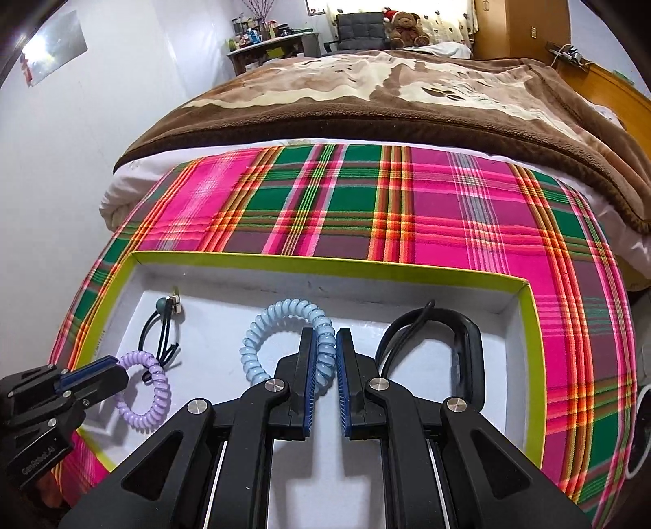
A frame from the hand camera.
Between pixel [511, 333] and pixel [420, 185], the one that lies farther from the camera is pixel [420, 185].
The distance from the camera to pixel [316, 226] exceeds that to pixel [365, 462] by 9.4 cm.
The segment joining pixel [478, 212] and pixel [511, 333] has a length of 10.5 cm.
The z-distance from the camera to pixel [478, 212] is 16.9 cm.
